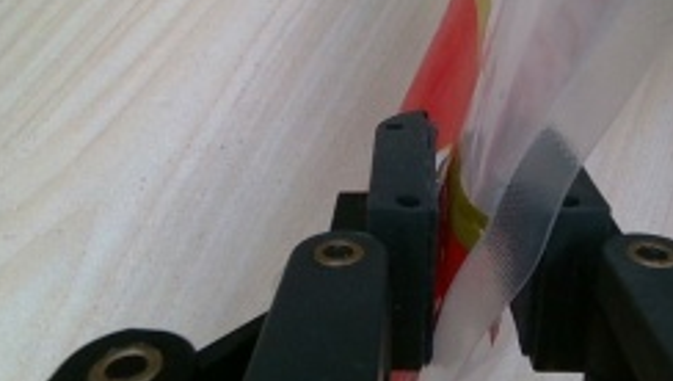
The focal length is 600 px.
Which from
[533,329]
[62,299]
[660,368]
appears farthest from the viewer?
[62,299]

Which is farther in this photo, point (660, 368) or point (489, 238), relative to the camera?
point (489, 238)

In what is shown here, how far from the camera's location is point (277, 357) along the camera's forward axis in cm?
6.1

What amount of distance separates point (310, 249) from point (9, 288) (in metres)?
0.132

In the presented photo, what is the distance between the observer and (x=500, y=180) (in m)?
0.085

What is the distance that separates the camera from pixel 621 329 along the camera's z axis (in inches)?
2.63

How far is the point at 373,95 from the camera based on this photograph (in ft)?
0.654

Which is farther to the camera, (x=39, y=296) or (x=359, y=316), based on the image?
(x=39, y=296)

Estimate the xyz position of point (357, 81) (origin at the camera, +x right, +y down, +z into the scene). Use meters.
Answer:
(0.007, -0.037, 0.201)

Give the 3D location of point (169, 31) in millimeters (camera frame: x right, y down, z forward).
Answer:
(-55, -54, 209)

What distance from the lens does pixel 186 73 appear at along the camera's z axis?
203mm

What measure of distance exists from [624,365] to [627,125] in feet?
0.484

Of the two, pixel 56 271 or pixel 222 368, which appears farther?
pixel 56 271

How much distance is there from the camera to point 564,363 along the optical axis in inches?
3.33

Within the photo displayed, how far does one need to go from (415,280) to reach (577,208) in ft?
0.082

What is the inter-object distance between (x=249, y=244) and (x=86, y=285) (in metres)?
0.045

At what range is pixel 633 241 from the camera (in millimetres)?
75

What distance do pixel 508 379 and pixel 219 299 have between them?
0.085 meters

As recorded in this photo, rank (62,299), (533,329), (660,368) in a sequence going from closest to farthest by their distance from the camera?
(660,368), (533,329), (62,299)

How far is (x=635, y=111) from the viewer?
0.197 meters

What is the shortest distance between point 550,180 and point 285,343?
4.2 cm

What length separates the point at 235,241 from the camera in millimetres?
182

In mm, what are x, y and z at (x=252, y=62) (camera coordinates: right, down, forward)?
(-27, -43, 204)
